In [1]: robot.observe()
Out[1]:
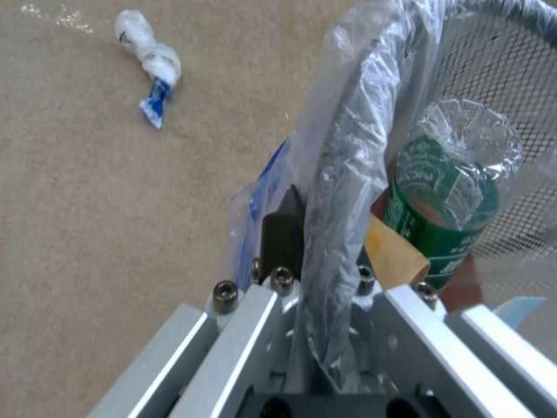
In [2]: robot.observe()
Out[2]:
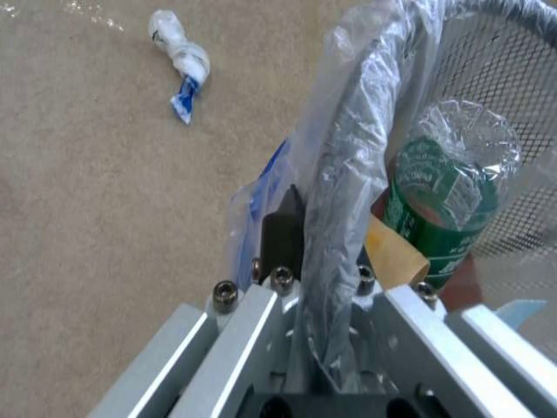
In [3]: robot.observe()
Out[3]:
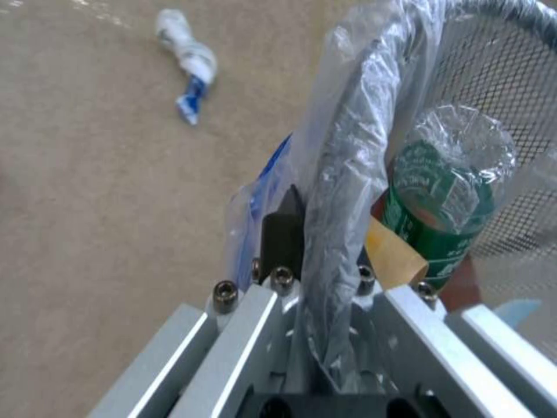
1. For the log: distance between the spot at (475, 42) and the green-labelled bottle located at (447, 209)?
Looks like 60 millimeters.
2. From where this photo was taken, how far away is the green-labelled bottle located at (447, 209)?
It's roughly 139 millimeters from the lens.
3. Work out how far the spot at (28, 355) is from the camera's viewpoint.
Maybe 357 millimeters.
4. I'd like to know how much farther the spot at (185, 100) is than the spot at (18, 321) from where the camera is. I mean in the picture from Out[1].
That's about 218 millimeters.
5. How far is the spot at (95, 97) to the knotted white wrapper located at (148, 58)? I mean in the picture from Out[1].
Approximately 111 millimeters.
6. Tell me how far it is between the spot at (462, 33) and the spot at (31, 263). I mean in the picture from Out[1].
That's roughly 528 millimeters.
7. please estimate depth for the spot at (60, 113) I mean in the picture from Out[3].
Looks like 482 millimeters.
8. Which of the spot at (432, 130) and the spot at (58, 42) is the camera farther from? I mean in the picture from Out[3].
The spot at (58, 42) is further away.
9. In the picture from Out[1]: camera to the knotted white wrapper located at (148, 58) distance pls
550 millimeters.
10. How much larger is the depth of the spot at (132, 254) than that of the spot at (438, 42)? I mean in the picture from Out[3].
By about 319 millimeters.
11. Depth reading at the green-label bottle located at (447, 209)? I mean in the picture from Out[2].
That's 139 millimeters.
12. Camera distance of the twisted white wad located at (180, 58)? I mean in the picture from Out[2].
Maybe 572 millimeters.
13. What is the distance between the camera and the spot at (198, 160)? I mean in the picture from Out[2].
Roughly 544 millimeters from the viewpoint.
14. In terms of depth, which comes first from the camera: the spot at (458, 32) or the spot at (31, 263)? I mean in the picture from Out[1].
The spot at (458, 32) is nearer the lens.
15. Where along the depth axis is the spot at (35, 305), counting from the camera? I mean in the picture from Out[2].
I'd estimate 383 millimeters.
